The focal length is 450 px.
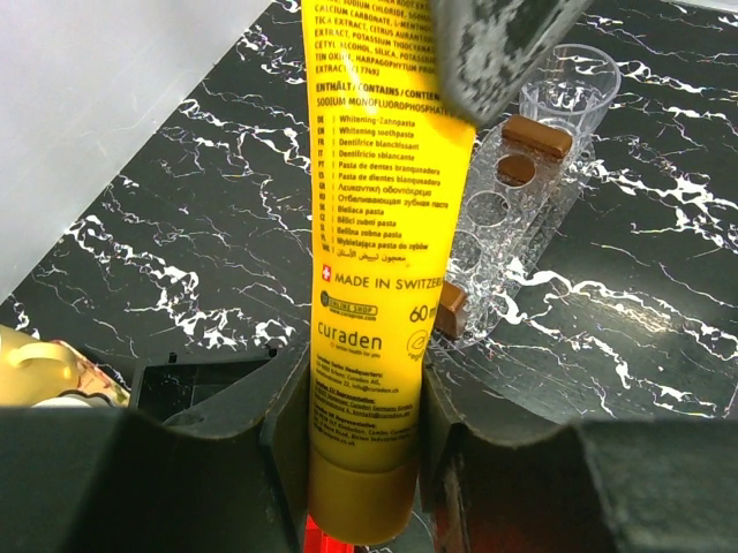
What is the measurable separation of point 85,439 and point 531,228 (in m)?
0.411

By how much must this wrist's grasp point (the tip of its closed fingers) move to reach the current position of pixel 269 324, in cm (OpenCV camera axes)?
(-10.2, 2.5, 31.2)

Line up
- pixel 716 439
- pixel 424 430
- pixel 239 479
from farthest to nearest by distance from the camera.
pixel 424 430
pixel 239 479
pixel 716 439

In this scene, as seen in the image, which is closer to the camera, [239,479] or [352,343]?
[239,479]

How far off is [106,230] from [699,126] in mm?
680

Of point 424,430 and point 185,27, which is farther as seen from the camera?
point 185,27

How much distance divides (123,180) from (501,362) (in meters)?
0.517

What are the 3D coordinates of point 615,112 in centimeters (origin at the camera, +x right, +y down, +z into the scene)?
(26.5, -18.3, 48.2)

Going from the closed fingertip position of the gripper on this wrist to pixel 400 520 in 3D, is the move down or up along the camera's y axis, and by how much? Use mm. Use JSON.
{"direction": "down", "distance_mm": 40}

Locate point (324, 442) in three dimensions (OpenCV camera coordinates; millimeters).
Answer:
(-11, 38, 104)

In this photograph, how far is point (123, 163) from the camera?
59.2 cm

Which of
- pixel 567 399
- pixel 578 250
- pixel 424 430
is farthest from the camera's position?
pixel 578 250

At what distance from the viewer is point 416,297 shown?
94mm

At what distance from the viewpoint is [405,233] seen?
0.089 metres

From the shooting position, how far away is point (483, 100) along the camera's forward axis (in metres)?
0.082

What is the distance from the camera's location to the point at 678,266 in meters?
0.405

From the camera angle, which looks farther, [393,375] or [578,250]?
[578,250]

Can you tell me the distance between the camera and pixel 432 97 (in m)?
0.086

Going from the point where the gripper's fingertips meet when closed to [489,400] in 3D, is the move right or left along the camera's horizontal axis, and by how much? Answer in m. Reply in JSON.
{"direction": "right", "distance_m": 0.025}

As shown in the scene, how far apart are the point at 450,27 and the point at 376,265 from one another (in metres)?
0.044

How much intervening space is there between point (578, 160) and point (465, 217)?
6.72 inches

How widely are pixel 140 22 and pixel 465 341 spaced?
0.529m

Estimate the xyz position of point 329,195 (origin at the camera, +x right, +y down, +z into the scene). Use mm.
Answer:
(-8, -17, 91)

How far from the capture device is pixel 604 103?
0.379 metres

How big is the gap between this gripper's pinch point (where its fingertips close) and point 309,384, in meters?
0.042

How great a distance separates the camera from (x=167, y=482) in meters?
0.045

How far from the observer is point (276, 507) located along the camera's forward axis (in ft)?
0.266
